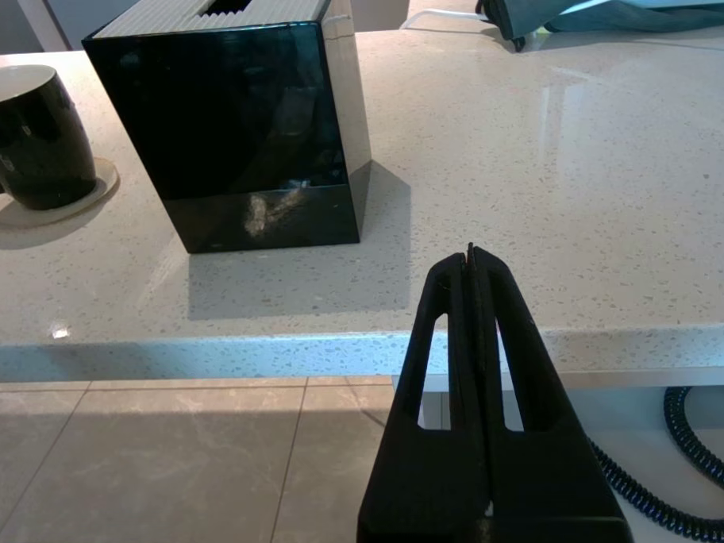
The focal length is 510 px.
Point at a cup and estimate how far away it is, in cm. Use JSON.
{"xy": [1, 109], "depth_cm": 37.0}
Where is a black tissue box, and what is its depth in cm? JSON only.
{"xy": [235, 90], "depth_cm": 29.2}
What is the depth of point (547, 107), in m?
0.507
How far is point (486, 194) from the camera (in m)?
0.407
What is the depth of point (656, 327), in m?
0.308
